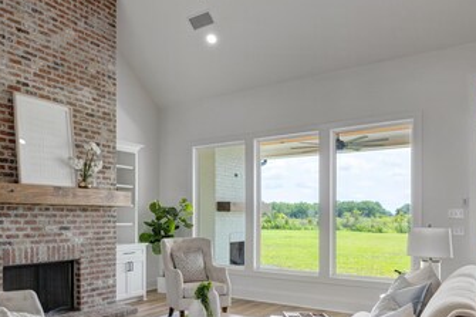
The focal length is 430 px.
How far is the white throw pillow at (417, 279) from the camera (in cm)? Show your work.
Endpoints: (392, 283), (441, 283)
True size ≈ 33.2 cm
Size in the image = 441 - 392 = 49 px
Distance from the camera = focal length · true size / size in the image = 430 · 33.2 / 49 = 291.3 cm
